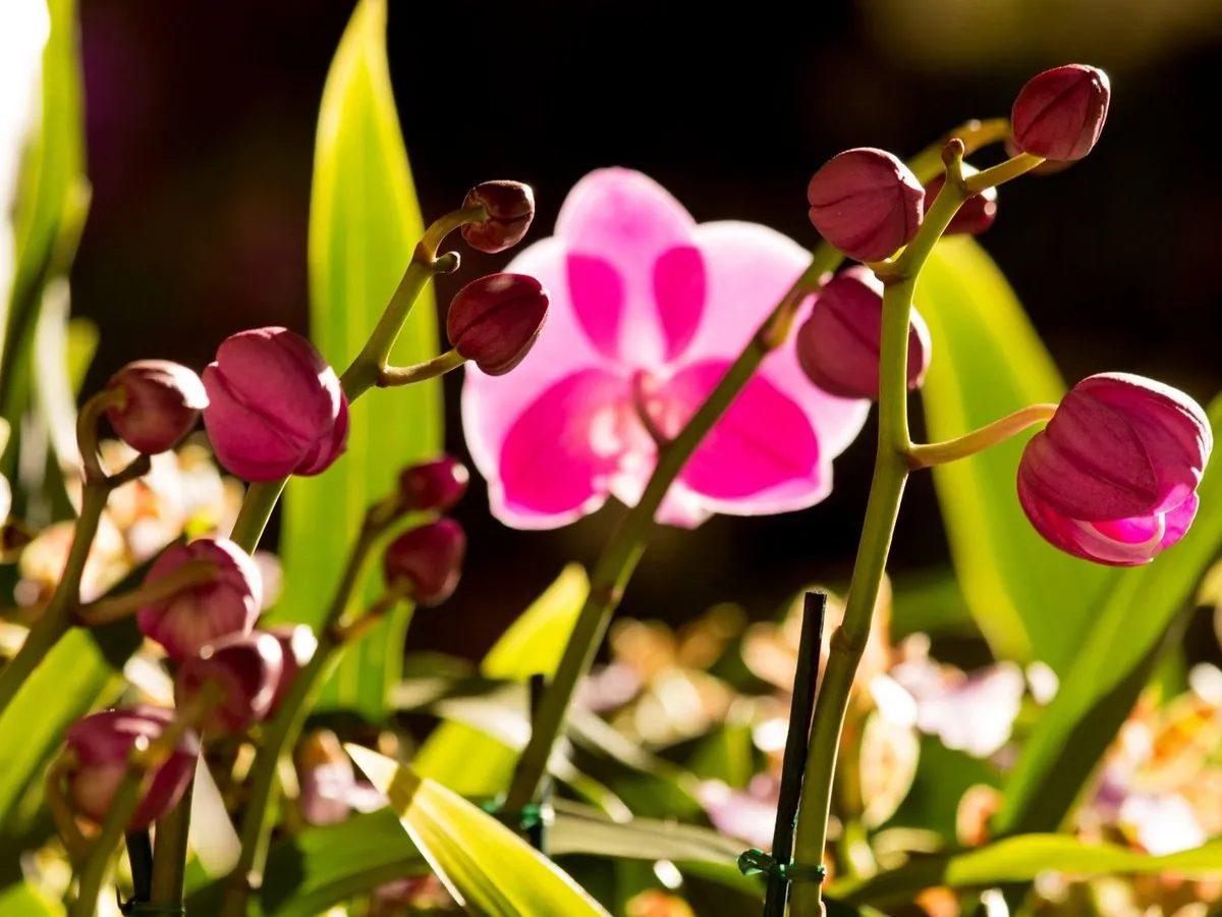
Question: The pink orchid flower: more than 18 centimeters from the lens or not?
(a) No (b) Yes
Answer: b

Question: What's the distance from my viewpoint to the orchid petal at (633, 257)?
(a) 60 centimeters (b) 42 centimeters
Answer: b

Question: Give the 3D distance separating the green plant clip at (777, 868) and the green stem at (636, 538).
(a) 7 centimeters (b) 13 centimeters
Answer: a

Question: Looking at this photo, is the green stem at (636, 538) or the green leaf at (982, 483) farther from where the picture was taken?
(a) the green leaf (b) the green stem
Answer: a

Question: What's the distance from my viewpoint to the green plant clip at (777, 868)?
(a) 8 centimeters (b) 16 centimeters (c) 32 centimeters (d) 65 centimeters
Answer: c

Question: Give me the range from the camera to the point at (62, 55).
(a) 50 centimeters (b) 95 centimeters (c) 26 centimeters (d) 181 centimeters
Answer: a

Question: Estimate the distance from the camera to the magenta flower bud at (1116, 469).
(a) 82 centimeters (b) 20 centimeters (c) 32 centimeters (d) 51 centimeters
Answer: c

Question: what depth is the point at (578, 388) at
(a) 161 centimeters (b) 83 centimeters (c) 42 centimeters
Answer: c

